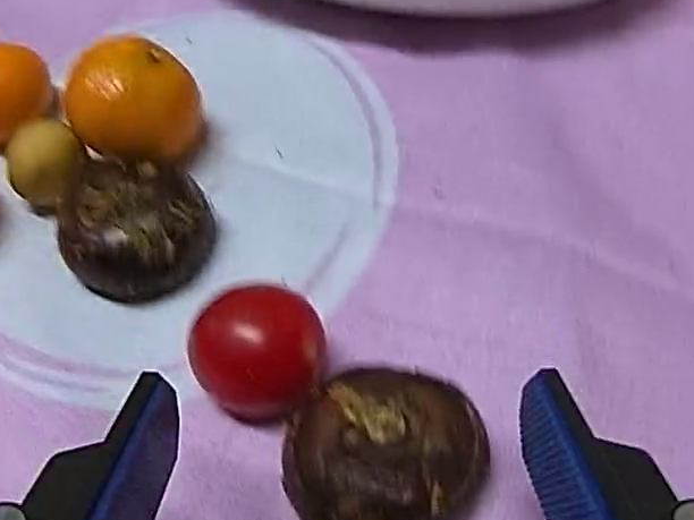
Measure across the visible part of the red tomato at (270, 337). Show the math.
Actual span ~ 3.0 cm
Edges: (209, 398), (308, 300)
Span in the image = sqrt((308 - 209)**2 + (398 - 300)**2) = 139 px
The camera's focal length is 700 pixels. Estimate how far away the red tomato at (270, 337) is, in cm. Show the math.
Distance = focal length * actual span / span in the image = 700 * 3.0 / 139 = 15.1 cm
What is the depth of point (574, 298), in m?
0.169
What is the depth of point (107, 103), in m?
0.187
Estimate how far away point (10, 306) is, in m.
0.174
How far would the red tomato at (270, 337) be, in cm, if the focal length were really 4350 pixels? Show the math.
Distance = focal length * actual span / span in the image = 4350 * 3.0 / 139 = 93.9 cm
